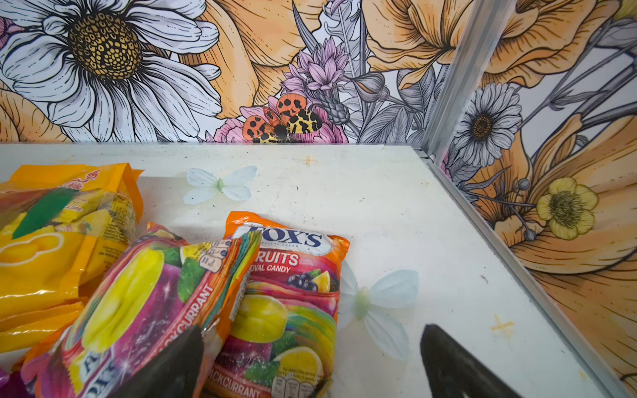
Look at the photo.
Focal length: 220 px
Input: With only the camera's flash as light, would the pink multicolour packet at <144, 310> receive more flash light than the yellow packet at <51, 240>?
[A] no [B] yes
Output: [B]
Input: If a function returns true when its first argument is nearer the camera, does `check(the pink multicolour packet at <144, 310>, the yellow packet at <51, 240>)` return true?
[A] yes [B] no
Output: [A]
Input: If this photo were placed immediately to the left of another photo, would the yellow packet at <51, 240> be closer to the join than to this photo's outer edge?
[A] no [B] yes
Output: [A]
